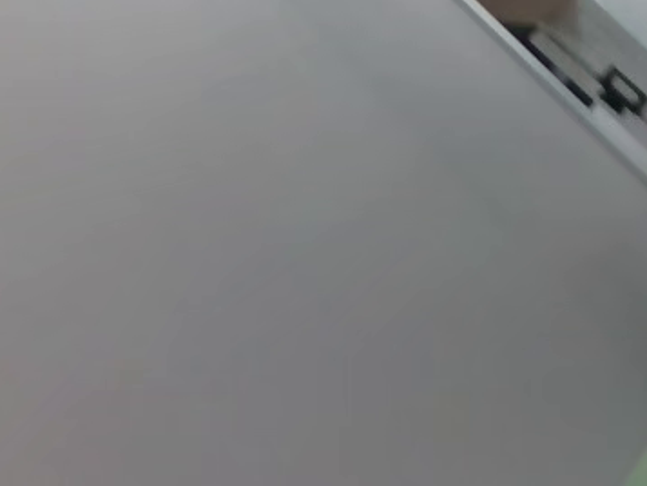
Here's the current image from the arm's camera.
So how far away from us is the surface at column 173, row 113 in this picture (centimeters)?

88.2 cm.

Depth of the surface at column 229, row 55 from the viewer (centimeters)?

101.9 cm.

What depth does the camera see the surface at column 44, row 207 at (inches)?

27.8 in.

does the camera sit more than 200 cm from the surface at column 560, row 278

No.

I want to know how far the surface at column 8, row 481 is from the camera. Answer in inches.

21.4 in.

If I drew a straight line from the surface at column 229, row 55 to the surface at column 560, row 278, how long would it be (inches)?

15.5 in.

